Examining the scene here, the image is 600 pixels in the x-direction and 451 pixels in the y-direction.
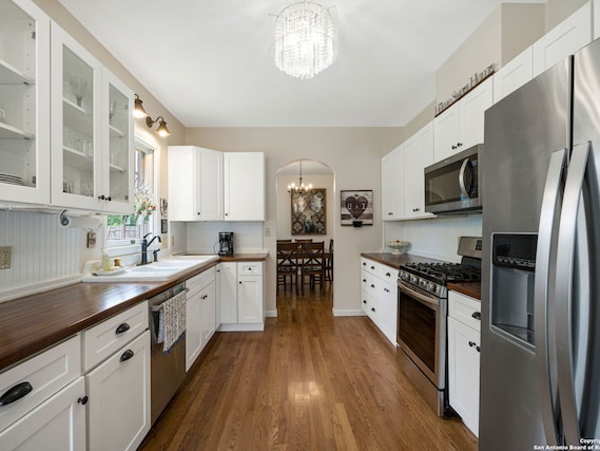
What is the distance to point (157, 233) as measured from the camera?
3.01m

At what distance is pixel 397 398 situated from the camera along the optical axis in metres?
2.03

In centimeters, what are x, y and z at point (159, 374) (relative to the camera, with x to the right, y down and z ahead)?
(-89, 94, 165)

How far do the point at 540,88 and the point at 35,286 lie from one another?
8.08ft

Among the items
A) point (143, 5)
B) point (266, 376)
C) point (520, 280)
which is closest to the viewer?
point (520, 280)

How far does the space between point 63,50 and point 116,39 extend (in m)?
0.93

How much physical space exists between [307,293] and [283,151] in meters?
2.76

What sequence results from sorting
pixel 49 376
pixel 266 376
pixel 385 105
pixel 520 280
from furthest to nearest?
pixel 385 105, pixel 266 376, pixel 520 280, pixel 49 376

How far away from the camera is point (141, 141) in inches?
107

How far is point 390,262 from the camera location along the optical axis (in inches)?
111

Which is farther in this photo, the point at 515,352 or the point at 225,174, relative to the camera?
the point at 225,174

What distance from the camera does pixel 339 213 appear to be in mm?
3893

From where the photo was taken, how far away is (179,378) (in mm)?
1960

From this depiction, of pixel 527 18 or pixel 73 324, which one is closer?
pixel 73 324

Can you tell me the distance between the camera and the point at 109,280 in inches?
70.8

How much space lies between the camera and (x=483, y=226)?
3.76ft

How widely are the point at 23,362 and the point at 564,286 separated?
1551 millimetres

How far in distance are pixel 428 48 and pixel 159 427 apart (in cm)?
339

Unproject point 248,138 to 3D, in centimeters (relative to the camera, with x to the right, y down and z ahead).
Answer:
(-75, -123, 381)

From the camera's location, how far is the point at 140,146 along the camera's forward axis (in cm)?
284

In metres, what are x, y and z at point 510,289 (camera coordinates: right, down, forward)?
(0.80, 0.25, 1.07)

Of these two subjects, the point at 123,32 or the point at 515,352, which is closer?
the point at 515,352

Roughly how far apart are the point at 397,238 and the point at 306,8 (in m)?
3.01
